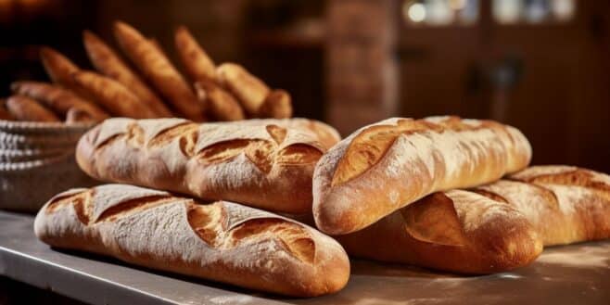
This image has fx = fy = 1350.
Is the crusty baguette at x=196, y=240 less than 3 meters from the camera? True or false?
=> True.
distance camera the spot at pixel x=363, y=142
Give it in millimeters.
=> 1489 millimeters.
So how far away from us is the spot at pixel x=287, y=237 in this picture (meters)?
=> 1.430 meters.
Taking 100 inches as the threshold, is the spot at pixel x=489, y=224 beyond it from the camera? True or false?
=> False.
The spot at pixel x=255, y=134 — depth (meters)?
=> 1.589 meters.
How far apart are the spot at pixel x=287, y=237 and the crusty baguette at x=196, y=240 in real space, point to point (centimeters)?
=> 10.5 centimeters.
